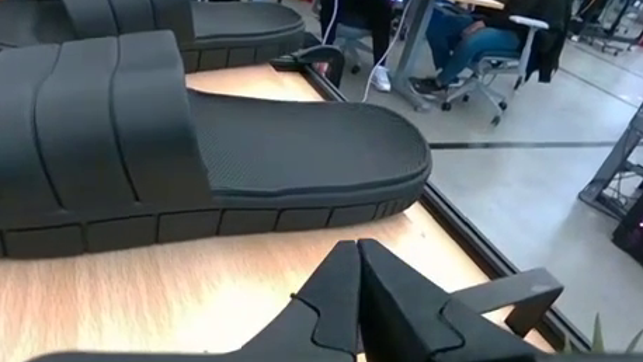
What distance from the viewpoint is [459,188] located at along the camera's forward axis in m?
2.248

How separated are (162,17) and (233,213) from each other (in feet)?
0.548

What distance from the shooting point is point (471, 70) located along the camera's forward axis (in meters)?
2.912

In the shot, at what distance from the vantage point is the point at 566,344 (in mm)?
389

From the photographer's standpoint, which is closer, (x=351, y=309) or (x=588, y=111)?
(x=351, y=309)

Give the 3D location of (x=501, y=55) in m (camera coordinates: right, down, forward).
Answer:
(1.079, -0.753, 2.721)

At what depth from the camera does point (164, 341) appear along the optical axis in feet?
0.510

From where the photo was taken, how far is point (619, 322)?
1751mm

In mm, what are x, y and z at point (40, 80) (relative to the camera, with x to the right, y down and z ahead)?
(-100, -36, 157)

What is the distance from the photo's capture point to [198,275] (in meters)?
0.179

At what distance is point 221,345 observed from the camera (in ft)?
0.525

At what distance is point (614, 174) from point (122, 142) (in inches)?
105.26

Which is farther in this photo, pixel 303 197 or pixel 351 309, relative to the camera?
pixel 303 197

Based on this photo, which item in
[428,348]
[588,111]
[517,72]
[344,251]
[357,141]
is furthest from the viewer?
[588,111]

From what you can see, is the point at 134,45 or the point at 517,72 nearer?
the point at 134,45

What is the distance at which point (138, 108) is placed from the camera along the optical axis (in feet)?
0.506

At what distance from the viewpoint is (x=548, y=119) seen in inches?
126.49

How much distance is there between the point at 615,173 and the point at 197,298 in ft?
8.669

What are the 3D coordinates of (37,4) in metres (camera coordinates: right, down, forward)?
(-0.185, -0.115, 0.286)

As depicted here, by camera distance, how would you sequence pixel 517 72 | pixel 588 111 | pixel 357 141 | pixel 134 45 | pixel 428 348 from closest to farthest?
1. pixel 428 348
2. pixel 134 45
3. pixel 357 141
4. pixel 517 72
5. pixel 588 111

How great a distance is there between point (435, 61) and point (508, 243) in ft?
4.577

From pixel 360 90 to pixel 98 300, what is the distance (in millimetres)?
2777

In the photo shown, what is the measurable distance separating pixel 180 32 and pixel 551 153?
2971 millimetres
